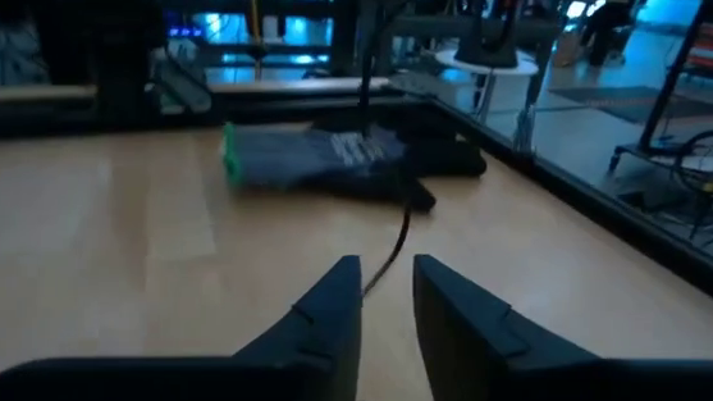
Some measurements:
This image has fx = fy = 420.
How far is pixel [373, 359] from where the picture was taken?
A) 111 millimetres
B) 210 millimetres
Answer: B
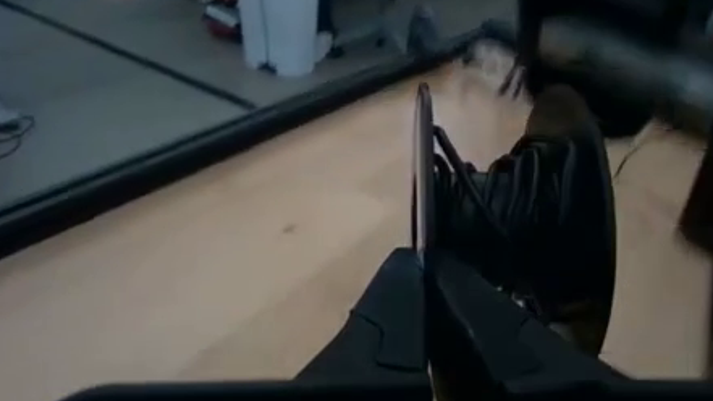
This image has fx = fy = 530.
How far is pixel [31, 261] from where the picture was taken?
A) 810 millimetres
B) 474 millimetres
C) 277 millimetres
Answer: C
